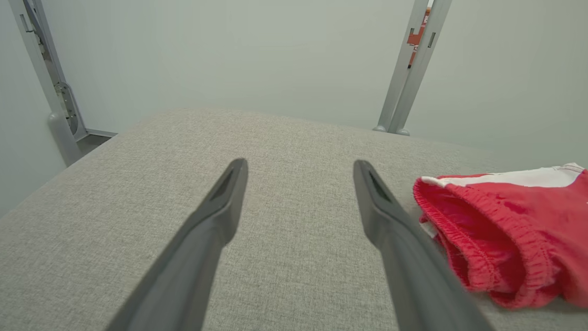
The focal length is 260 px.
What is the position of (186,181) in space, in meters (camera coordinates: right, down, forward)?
(-0.113, 0.016, 0.272)

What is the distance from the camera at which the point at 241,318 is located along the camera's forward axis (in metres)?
0.17

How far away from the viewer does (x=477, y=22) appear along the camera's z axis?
1.825 ft

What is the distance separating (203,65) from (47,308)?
2.158 ft

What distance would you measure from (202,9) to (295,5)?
0.774ft

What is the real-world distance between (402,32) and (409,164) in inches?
16.73

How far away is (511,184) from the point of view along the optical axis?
0.766 feet

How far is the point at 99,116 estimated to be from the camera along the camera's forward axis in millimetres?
835

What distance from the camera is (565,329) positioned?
0.18 meters

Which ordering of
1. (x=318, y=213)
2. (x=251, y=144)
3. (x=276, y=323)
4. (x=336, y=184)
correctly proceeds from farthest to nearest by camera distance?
(x=251, y=144) → (x=336, y=184) → (x=318, y=213) → (x=276, y=323)

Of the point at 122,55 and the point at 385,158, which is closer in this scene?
the point at 385,158

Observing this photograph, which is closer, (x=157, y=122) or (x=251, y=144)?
(x=251, y=144)

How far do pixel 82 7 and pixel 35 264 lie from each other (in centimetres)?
76.7

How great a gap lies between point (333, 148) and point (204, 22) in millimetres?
526

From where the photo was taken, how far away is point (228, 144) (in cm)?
33.6

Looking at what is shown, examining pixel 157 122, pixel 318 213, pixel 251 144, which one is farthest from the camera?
pixel 157 122

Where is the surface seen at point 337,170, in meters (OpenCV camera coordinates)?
(0.052, 0.006, 0.304)

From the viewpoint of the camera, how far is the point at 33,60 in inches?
20.51

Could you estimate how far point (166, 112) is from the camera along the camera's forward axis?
43.9 cm

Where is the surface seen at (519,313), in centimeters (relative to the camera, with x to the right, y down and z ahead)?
(16.8, 11.0, 18.5)

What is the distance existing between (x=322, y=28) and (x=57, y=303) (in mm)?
657

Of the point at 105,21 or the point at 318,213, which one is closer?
the point at 318,213

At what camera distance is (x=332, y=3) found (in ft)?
1.89
